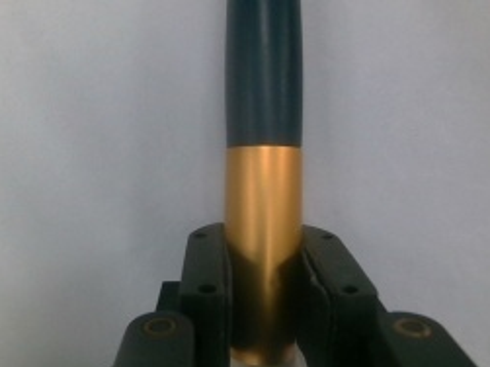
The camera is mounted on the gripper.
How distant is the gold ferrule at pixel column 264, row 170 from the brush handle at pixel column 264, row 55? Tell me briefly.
Best guess: 2.0cm.
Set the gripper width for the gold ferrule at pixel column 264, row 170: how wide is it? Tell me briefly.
That'd be about 1.2cm.
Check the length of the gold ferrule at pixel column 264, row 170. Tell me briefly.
My estimate is 4.1cm.
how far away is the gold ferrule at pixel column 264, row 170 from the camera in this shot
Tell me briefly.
7.4cm, roughly.
